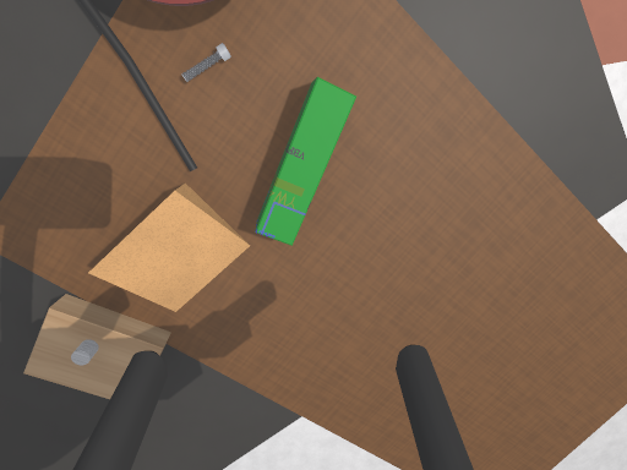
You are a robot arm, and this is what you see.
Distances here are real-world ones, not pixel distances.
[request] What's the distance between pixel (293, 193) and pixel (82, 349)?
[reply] 15 cm.
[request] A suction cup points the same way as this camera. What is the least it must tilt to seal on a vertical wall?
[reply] 71 degrees.
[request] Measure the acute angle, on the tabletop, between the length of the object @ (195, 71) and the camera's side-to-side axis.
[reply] 31 degrees.
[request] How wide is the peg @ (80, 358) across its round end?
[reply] 1 cm.
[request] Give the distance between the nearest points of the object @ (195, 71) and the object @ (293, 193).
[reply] 5 cm.
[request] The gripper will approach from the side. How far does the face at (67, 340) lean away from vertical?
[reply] 90 degrees.
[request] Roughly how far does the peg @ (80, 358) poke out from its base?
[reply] 1 cm.
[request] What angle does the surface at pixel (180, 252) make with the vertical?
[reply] 66 degrees.
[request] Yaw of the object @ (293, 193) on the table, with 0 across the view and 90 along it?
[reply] 67 degrees.
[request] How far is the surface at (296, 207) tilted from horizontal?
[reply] 0 degrees.
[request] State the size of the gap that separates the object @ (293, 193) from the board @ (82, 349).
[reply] 10 cm.
